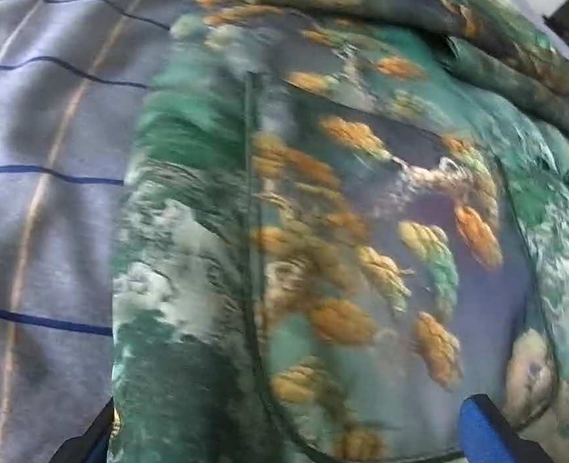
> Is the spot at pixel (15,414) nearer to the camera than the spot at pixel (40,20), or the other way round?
spot at pixel (15,414)
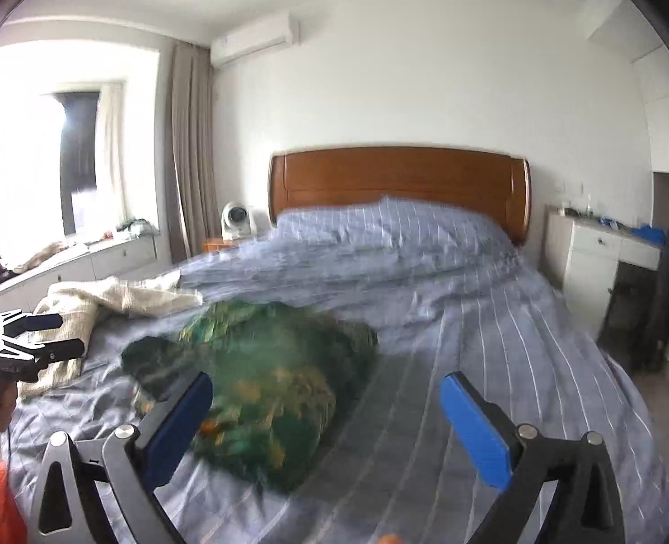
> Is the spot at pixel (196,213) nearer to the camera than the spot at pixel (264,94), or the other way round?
spot at pixel (264,94)
